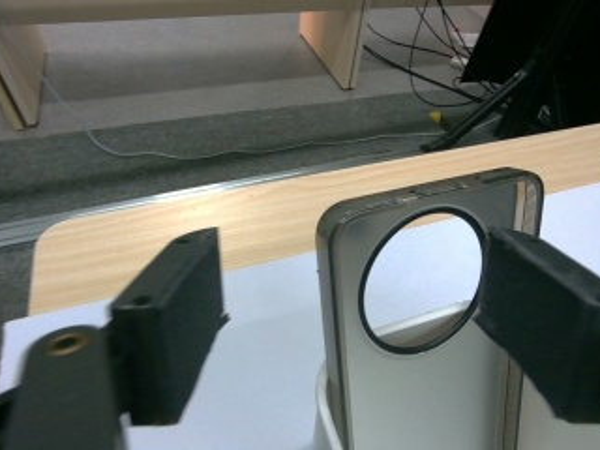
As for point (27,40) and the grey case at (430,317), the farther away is point (27,40).
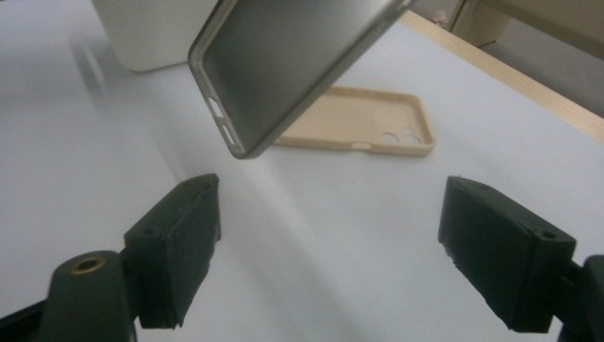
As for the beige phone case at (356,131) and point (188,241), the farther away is the beige phone case at (356,131).
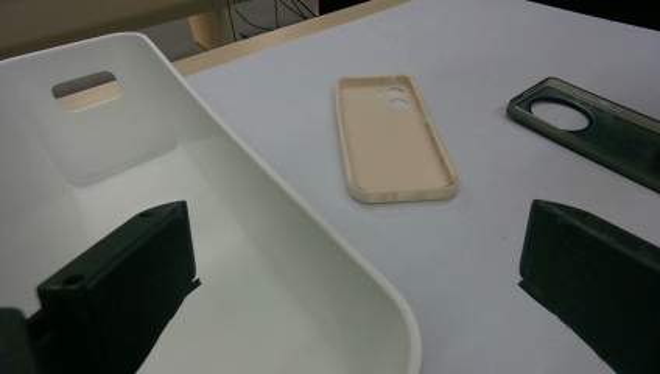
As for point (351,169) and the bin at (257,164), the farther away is point (351,169).
